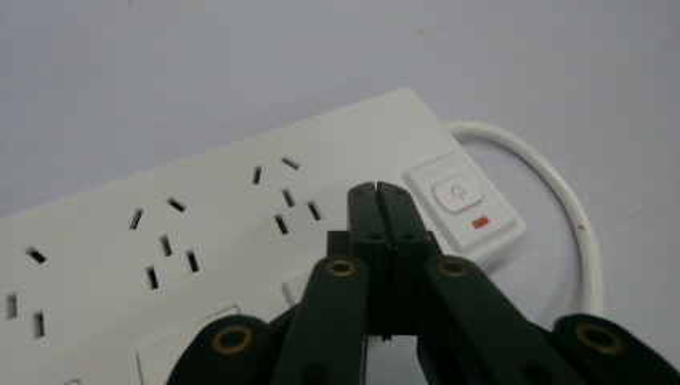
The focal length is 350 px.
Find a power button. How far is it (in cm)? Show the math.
Pixel: (459, 194)
Endpoints: (450, 178), (465, 208)
Span in the image = √((465 − 450)² + (208 − 178)²) = 34 px
Actual span ≈ 1.3 cm
Distance = focal length × actual span / span in the image = 350 × 1.3 / 34 = 13.4 cm
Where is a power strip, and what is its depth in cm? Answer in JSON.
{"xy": [169, 251], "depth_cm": 11.6}
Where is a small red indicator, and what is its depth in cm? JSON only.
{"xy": [480, 222], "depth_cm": 12.7}
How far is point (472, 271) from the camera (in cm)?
7.2
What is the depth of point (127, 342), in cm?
9.9
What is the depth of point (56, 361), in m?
0.095
